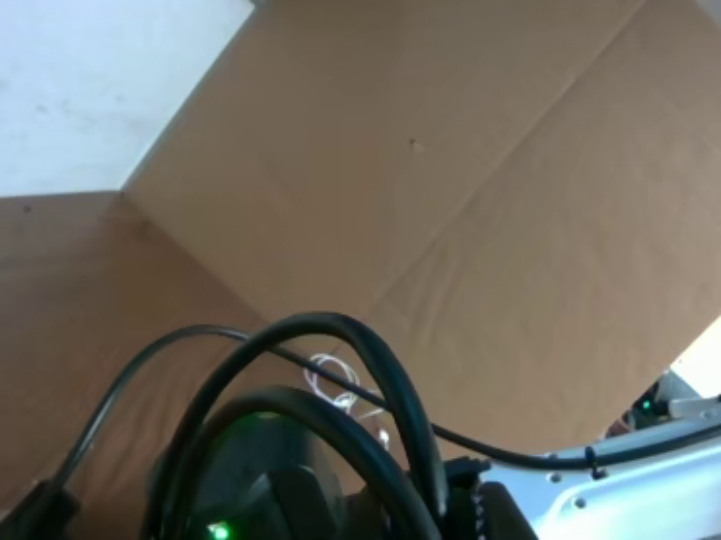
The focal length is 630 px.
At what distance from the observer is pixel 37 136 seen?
790 millimetres

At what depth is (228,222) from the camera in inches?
39.82

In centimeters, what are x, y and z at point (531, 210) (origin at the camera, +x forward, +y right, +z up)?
(91.7, 25.5, 8.8)

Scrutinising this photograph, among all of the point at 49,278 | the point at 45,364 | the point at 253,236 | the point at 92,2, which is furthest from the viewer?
the point at 253,236

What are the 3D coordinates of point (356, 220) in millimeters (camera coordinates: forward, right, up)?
(969, -3, 75)

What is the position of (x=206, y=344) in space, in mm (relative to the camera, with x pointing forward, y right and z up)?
(858, -198, -99)

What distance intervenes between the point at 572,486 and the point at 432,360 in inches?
27.38

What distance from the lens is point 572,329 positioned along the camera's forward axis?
930 millimetres

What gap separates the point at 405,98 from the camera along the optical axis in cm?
92.7

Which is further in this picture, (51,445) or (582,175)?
(582,175)

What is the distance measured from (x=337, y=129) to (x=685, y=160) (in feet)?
1.674

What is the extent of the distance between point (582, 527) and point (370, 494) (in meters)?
0.232

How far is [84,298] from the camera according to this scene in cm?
76.6

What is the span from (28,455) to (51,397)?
0.254ft

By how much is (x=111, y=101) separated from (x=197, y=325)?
307 mm

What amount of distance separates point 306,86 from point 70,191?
0.360 meters

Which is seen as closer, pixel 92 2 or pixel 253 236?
pixel 92 2

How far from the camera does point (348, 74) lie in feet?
3.079

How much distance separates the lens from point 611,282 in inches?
35.82

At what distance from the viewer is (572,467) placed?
29.5 cm

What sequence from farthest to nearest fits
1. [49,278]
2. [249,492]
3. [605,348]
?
1. [605,348]
2. [49,278]
3. [249,492]

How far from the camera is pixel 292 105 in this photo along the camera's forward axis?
96.2 cm

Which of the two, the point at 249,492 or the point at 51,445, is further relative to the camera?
the point at 51,445
